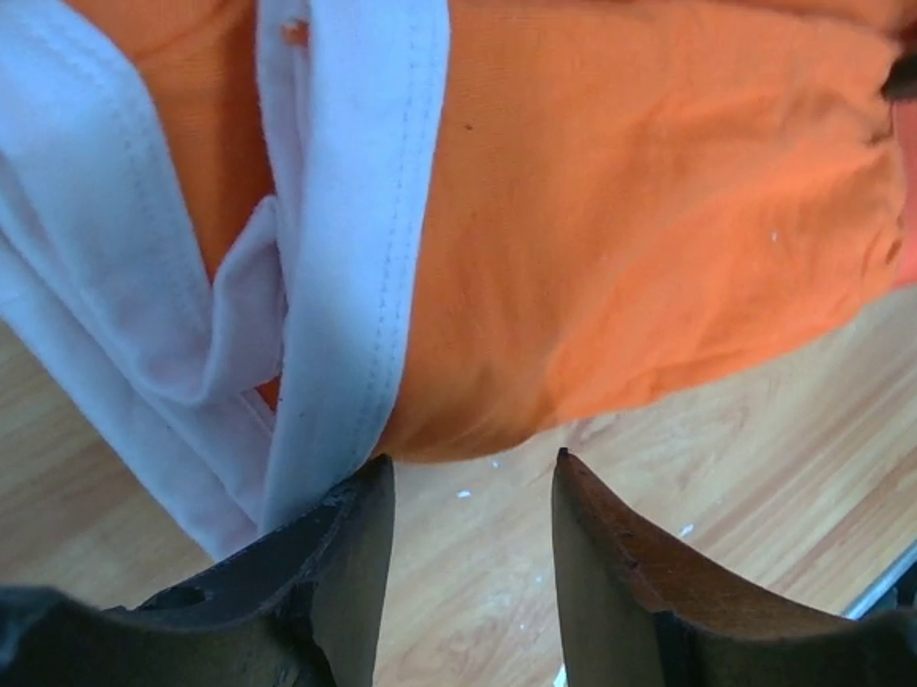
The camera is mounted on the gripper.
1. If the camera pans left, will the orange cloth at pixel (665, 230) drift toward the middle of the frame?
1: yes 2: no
2
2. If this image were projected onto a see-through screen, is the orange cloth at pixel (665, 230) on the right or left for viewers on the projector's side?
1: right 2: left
1
